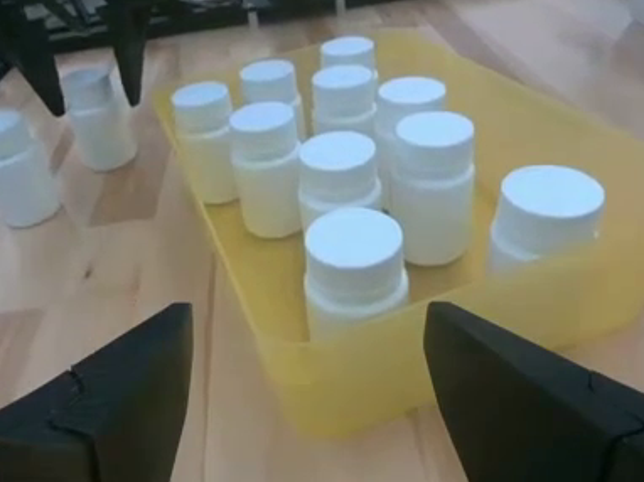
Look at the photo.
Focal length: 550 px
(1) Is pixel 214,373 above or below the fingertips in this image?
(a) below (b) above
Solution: a
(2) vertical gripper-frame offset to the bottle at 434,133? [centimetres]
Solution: 0.8 cm up
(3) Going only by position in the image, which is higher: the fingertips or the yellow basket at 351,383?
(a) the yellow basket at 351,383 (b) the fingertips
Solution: b
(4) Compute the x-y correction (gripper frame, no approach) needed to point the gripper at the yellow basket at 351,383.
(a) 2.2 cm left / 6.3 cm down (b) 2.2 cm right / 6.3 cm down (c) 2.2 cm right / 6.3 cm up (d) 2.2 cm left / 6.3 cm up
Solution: b
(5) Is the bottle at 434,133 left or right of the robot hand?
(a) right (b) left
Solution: a
